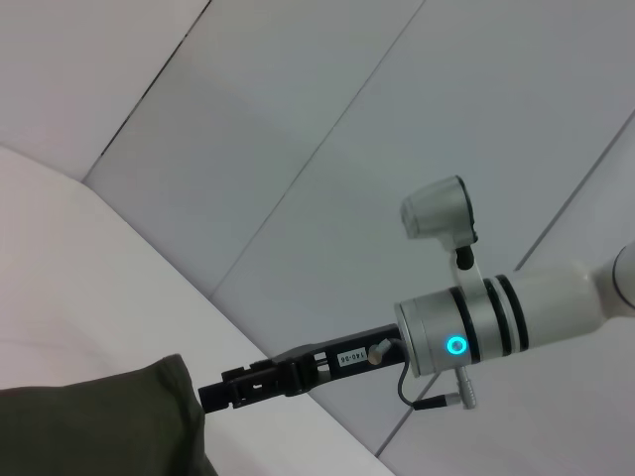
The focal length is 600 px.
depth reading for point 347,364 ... 46.8 cm.
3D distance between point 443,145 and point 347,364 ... 55.5 cm.
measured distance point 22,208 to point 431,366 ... 60.9 cm.
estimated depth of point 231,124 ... 109.2 cm.
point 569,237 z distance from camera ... 84.1 cm.
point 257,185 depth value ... 104.6 cm.
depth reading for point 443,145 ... 93.5 cm.
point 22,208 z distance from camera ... 80.7 cm.
